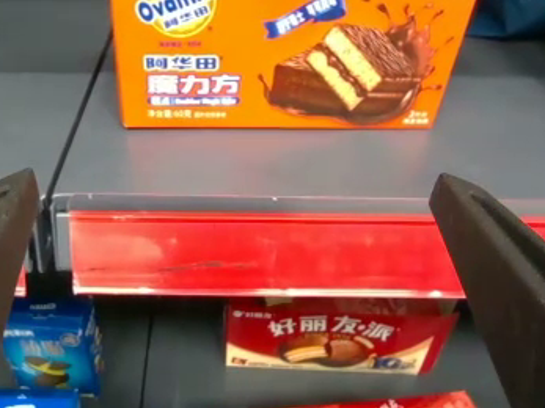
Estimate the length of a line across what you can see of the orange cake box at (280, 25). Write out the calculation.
Actual size ≈ 17.0 cm
Edges: (113, 25), (465, 25)
Size in the image = 465 − 113 = 352 px
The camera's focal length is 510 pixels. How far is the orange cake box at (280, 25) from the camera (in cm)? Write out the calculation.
Depth = focal length × actual size / size in the image = 510 × 17.0 / 352 = 24.6 cm
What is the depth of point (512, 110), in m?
0.295
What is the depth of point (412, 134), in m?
0.279
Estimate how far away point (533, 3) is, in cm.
34.2
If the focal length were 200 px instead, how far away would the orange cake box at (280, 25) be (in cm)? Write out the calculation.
Depth = focal length × actual size / size in the image = 200 × 17.0 / 352 = 9.7 cm
